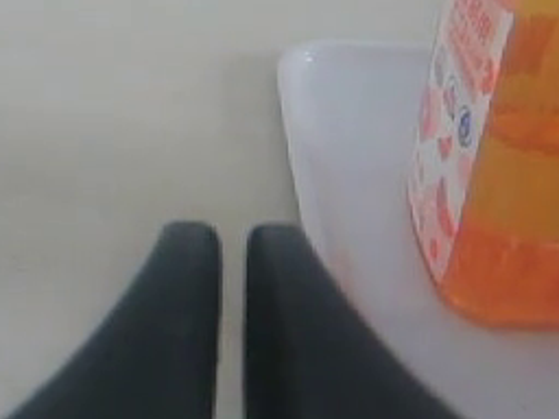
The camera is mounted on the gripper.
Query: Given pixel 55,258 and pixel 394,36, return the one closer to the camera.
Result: Pixel 55,258.
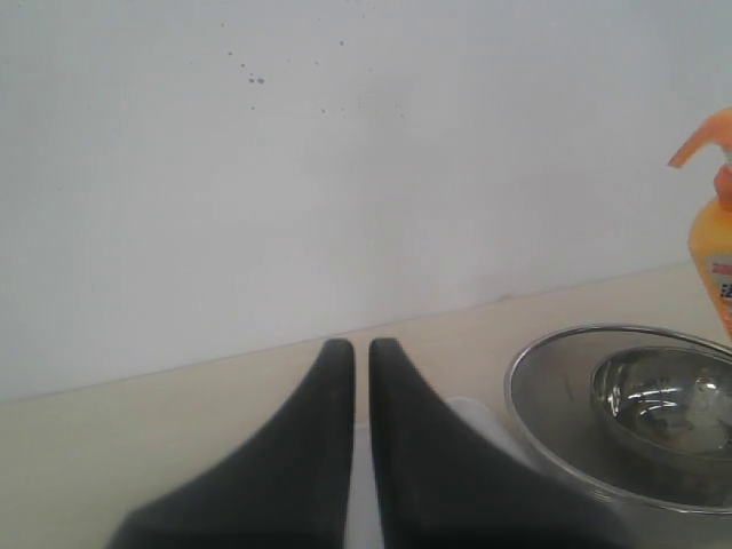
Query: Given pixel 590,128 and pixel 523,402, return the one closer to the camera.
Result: Pixel 523,402.
